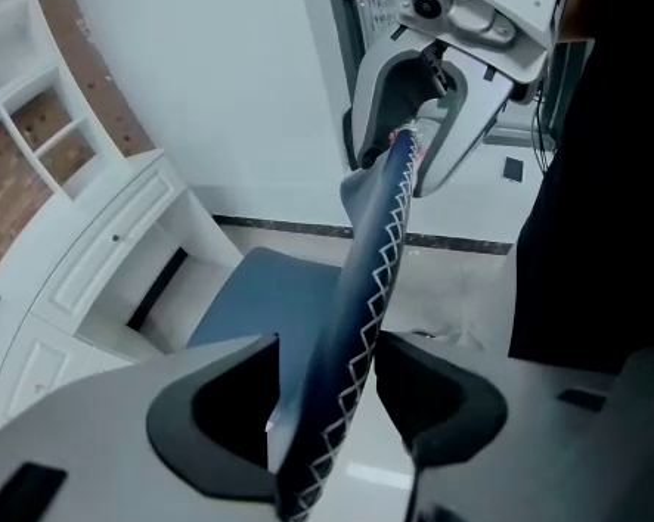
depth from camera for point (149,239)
Looks like 110.7 centimetres.
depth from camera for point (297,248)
Looks like 118.9 centimetres.
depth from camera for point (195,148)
Looks like 94.0 centimetres.
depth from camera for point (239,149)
Looks like 87.1 centimetres.
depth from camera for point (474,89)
Looks like 9.6 centimetres.
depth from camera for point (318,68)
Looks like 50.1 centimetres.
